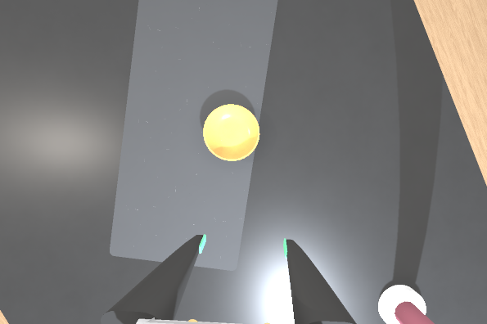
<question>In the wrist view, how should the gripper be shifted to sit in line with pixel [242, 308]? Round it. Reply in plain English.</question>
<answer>To line the gripper up with pixel [242, 308], it should move 3 centimetres left and 30 centimetres down.</answer>
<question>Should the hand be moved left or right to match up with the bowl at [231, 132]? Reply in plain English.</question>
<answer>The bowl at [231, 132] lies to the gripper's left.</answer>
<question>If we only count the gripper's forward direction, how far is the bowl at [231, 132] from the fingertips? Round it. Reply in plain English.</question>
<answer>In the gripper's forward direction, the gap from the tips to the bowl at [231, 132] measures 26 centimetres.</answer>
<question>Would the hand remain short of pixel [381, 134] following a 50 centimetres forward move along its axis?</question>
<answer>nope</answer>
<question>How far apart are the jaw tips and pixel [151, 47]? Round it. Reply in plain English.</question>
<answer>The separation between the fingertips and pixel [151, 47] measures 40 centimetres.</answer>
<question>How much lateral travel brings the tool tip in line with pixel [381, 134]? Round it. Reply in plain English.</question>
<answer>The lateral offset of pixel [381, 134] from the gripper fingertips is 25 centimetres right.</answer>
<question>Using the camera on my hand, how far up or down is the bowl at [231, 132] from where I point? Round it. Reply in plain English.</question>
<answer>In the eye-in-hand camera, the up/down gap between the gripper's aim and the bowl at [231, 132] is 4 centimetres up.</answer>
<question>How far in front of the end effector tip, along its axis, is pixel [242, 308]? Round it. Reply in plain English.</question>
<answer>Measured along the approach axis, the fingertips are short of pixel [242, 308] by 16 centimetres.</answer>
